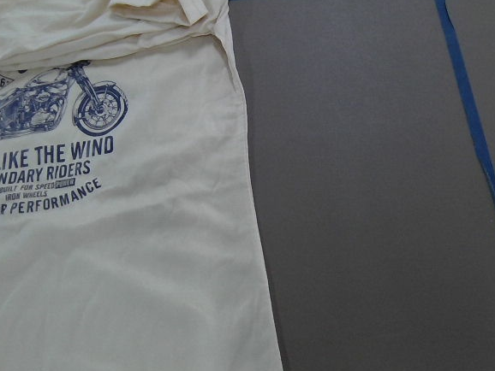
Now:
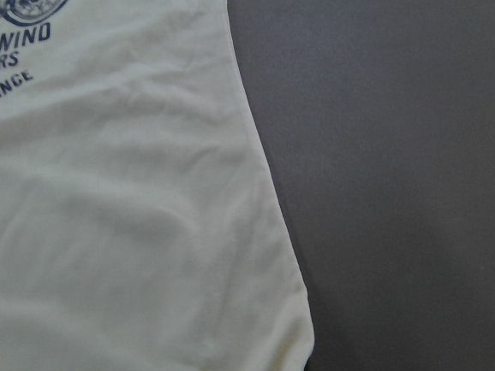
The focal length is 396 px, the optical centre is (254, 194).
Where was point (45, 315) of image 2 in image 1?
out of view
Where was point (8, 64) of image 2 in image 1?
[82, 172]
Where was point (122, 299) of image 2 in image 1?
[162, 368]
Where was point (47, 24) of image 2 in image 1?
[110, 137]
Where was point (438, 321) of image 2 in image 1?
out of view
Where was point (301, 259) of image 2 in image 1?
[282, 352]
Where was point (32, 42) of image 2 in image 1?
[99, 153]
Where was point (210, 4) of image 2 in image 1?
[234, 130]
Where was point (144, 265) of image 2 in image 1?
[177, 345]
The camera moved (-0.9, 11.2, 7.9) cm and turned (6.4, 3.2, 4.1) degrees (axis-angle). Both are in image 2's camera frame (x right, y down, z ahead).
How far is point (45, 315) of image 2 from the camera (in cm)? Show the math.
In image 1: out of view, so can't triangulate
Depth by eye ≈ 18.5 cm
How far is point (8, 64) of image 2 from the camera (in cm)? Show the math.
In image 1: (82, 172)
Lens distortion: small
With the camera's turn undone = (82, 172) rotated by (-6.4, -3.2, -4.1) degrees = (55, 230)
Parallax in y = 230 − 64 = 166 px
Pixels from centre = 230 − 194 = 36 px
Depth = (focal length × move down − pixels from centre × move ahead) ÷ parallax = (396 × 11.2 − 36 × 7.9) ÷ 166 = (4435.2 − 284.4) ÷ 166 = 4150.8 ÷ 166 = 25.0 cm
